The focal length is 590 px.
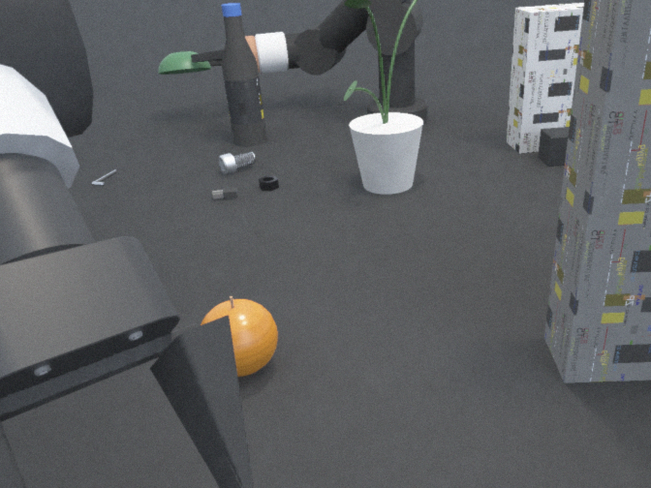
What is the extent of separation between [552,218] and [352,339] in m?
0.333

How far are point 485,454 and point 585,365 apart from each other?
113 millimetres

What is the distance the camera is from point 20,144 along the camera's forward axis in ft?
0.780

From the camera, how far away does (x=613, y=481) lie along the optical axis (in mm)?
369

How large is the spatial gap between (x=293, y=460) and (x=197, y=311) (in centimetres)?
22.3

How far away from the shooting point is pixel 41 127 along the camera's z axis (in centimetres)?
24.1

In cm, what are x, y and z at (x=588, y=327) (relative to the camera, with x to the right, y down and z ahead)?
(19.6, 6.3, 42.6)

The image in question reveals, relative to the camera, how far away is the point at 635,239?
39.0 cm

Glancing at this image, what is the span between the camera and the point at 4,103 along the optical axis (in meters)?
0.235

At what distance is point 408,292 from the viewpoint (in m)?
0.586

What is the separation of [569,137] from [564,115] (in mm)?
523

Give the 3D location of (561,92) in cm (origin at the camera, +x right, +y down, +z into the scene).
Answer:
(35.9, -23.0, 86.9)

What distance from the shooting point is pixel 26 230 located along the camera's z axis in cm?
22.2

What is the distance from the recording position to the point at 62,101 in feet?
0.886

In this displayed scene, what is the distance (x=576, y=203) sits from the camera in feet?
1.329

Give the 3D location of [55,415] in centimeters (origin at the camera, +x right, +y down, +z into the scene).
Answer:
(-21.2, 13.5, 47.4)

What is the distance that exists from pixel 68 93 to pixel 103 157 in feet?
2.715
